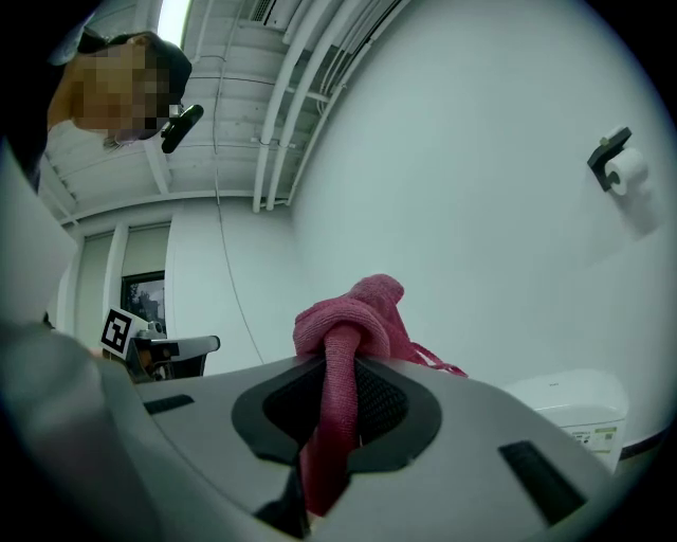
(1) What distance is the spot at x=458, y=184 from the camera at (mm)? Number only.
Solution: 468
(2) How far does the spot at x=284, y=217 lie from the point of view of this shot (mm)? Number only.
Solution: 2025
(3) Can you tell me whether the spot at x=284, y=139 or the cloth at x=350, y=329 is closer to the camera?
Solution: cloth at x=350, y=329
